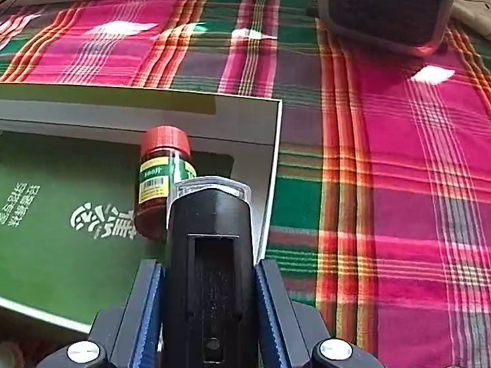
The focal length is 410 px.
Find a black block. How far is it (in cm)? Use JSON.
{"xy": [211, 290], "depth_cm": 10.6}
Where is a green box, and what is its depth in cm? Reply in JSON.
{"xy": [46, 106], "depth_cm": 26.7}
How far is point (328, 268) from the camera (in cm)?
19.3
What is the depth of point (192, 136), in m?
0.255
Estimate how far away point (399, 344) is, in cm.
16.3
